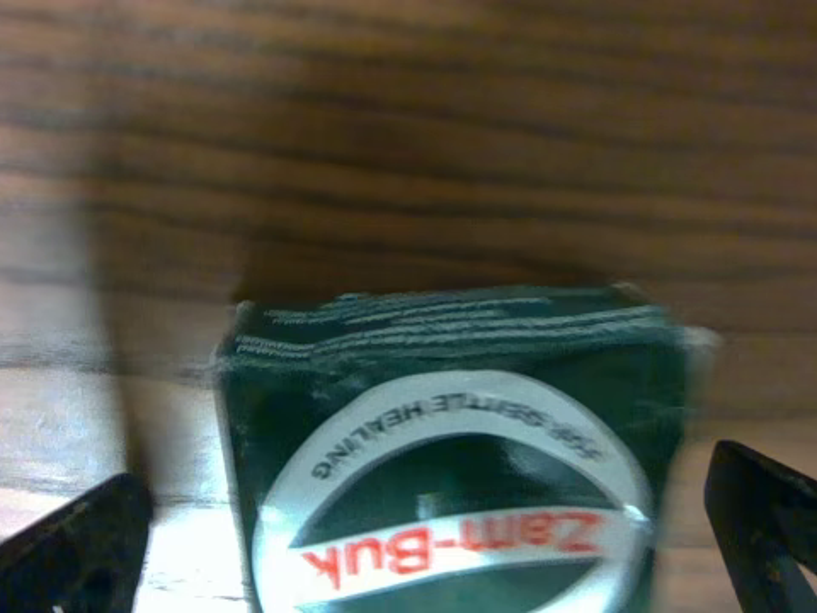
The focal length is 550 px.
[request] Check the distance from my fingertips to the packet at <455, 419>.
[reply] 3 cm
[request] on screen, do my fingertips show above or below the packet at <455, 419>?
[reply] below
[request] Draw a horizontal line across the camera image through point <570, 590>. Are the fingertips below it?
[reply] no
